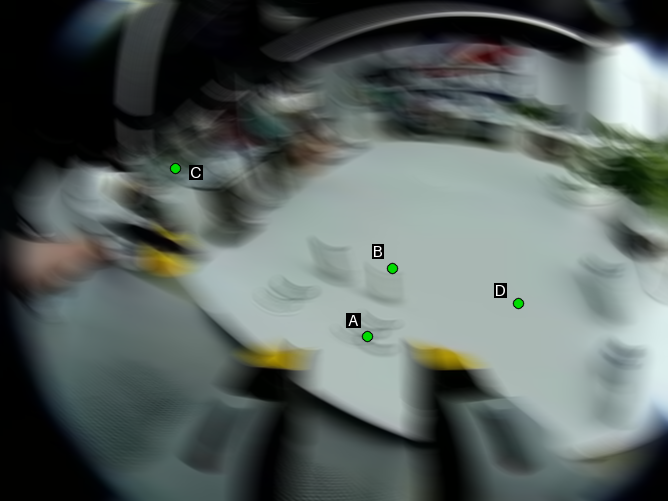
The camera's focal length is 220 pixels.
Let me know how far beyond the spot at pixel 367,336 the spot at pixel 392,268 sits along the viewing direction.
9.0 cm
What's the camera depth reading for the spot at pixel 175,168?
255.4 cm
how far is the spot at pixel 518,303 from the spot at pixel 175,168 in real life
409.7 cm
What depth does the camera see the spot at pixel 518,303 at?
26.2 cm
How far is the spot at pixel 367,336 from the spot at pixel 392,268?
13.3 cm
